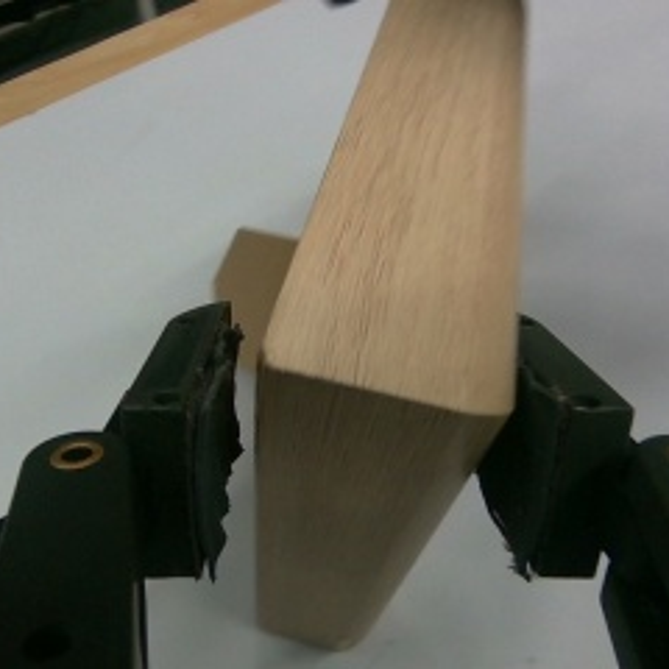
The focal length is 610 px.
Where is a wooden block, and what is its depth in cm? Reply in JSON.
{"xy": [386, 400], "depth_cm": 7.1}
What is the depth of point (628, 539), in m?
0.07
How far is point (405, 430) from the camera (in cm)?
7.4
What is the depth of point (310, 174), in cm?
29.3
